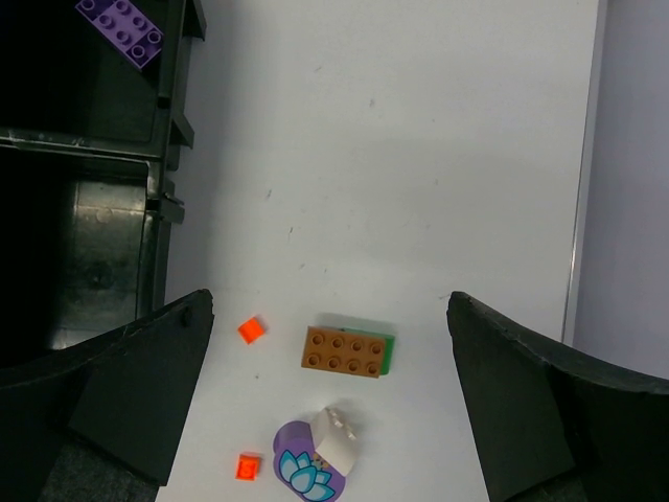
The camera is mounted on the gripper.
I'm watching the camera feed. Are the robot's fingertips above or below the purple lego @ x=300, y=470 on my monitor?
above
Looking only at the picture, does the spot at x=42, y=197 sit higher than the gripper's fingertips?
yes
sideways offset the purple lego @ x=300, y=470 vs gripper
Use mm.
27mm left
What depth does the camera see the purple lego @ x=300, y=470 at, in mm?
approx. 316mm
